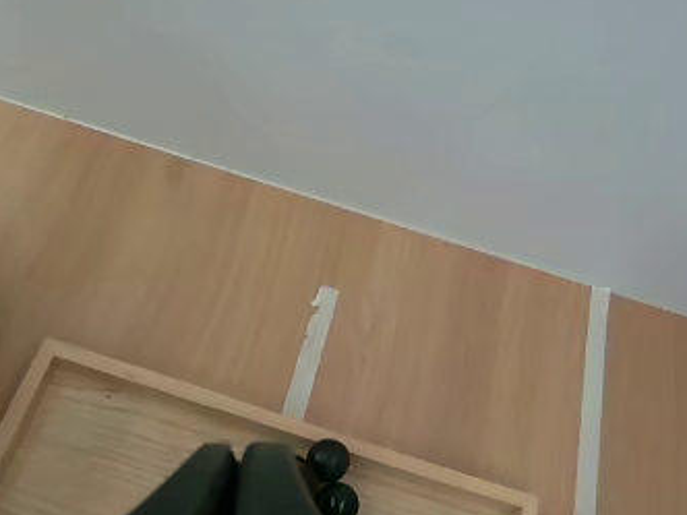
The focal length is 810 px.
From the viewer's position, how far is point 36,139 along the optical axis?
19.18 inches

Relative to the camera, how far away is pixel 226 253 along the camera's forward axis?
471 mm

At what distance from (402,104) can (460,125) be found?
0.032 meters

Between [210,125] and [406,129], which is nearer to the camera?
[406,129]

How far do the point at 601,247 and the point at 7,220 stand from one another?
34.6cm

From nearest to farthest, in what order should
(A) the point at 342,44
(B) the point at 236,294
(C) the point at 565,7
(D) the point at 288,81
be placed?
(C) the point at 565,7, (A) the point at 342,44, (D) the point at 288,81, (B) the point at 236,294

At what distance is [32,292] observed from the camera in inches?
17.15

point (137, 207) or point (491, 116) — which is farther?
point (137, 207)

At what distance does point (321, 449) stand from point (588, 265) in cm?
21.4

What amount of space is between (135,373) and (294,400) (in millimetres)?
86

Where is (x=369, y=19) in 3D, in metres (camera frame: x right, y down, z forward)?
(0.012, -0.112, 0.379)

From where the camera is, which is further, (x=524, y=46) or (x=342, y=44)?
(x=342, y=44)

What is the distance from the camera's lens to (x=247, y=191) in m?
0.497

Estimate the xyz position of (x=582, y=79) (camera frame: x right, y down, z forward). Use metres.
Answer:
(0.112, -0.084, 0.379)

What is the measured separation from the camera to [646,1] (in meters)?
0.337

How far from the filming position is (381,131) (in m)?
0.441

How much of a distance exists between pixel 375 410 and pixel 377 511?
0.058 meters

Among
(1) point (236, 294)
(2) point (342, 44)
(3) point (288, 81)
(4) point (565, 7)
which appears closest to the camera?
(4) point (565, 7)

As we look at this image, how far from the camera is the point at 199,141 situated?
486 millimetres

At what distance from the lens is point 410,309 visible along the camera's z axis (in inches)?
18.70

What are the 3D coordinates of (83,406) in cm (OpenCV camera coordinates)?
(-13.0, 7.5, 40.0)

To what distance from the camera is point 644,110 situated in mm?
386

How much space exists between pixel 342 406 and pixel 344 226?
0.118 metres
